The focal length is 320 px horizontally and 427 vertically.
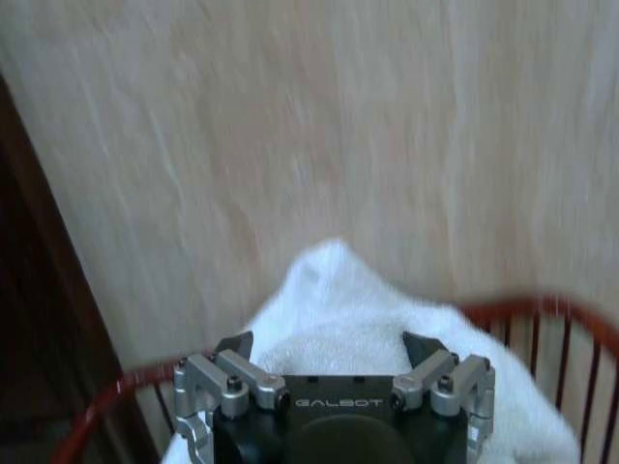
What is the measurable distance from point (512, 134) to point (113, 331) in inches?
14.31

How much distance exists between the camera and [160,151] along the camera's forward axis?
0.24m

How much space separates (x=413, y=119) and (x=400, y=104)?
0.041 ft

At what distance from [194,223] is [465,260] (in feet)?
0.74

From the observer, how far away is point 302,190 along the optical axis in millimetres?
247

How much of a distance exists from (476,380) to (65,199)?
31.0cm

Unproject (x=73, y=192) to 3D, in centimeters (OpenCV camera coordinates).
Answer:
(-19.7, -2.5, 25.3)

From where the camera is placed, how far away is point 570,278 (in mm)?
256

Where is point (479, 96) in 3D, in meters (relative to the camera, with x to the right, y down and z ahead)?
(0.118, -0.073, 0.221)

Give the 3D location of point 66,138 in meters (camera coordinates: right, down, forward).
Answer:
(-0.192, -0.055, 0.240)

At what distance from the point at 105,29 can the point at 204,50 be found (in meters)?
0.07

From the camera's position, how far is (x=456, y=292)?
26.8cm

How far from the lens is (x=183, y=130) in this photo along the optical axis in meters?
0.23

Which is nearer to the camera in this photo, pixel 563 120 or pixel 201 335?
pixel 563 120

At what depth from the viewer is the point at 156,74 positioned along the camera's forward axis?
0.22 metres

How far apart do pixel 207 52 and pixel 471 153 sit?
0.657 feet

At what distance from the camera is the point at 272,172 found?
243 mm

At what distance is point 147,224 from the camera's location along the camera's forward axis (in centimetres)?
25.9

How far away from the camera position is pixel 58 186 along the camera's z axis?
0.25 m
